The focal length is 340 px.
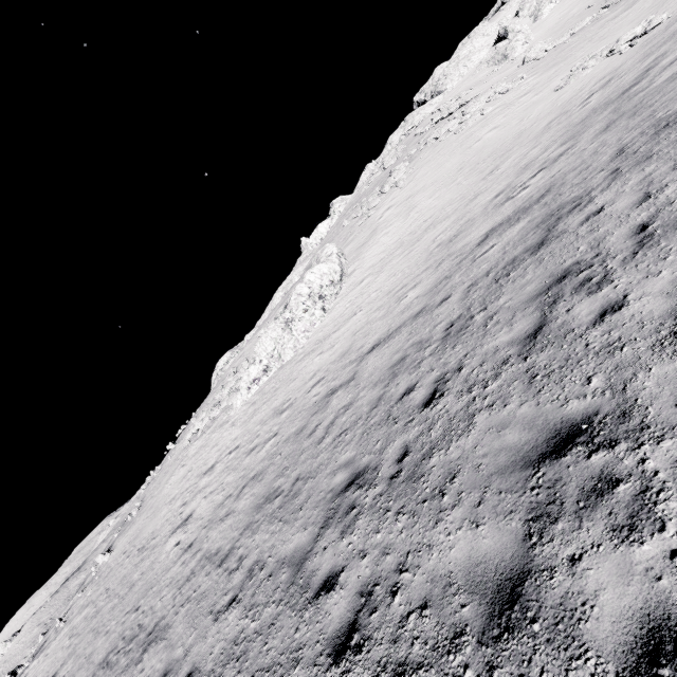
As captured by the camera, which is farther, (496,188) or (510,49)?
(510,49)

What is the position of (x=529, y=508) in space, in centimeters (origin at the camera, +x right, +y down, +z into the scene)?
(201, 178, 356)

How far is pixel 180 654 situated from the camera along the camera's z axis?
7176 mm

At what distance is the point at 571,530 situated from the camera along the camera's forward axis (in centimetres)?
309

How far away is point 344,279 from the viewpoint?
23484mm

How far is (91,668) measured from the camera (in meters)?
10.9

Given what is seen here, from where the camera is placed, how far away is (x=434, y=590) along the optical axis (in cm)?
370

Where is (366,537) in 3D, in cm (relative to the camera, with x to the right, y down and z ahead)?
(43, 308, 522)

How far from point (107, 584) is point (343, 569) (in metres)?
18.9

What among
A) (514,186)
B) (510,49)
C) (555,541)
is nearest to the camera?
(555,541)

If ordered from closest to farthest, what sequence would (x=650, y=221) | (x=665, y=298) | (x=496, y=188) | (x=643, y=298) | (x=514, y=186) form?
1. (x=665, y=298)
2. (x=643, y=298)
3. (x=650, y=221)
4. (x=514, y=186)
5. (x=496, y=188)

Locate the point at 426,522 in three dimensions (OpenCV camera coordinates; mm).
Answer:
(1177, 2446, 4512)

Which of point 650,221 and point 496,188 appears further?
point 496,188

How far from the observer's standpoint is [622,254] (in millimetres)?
5820

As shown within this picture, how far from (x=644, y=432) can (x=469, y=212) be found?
50.5 feet

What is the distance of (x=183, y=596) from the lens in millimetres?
9367

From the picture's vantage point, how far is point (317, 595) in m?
5.12

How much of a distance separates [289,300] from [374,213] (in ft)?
43.6

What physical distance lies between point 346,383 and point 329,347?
5337mm

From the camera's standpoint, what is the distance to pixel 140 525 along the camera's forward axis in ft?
66.4

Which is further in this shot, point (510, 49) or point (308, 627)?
point (510, 49)

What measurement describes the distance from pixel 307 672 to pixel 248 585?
333 cm

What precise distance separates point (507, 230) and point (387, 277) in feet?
25.1
